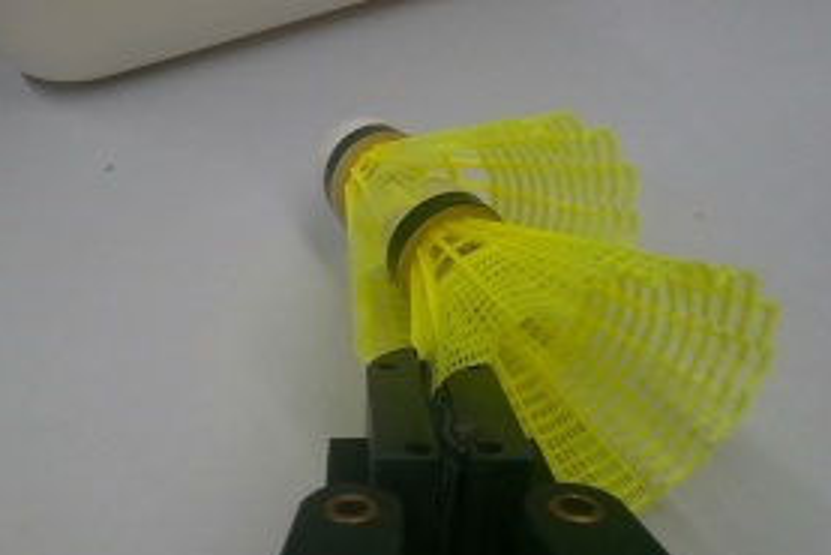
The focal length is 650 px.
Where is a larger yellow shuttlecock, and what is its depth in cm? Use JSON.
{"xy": [502, 277], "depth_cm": 11.1}
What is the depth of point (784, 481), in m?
0.133
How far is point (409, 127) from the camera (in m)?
0.207
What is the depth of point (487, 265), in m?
0.109
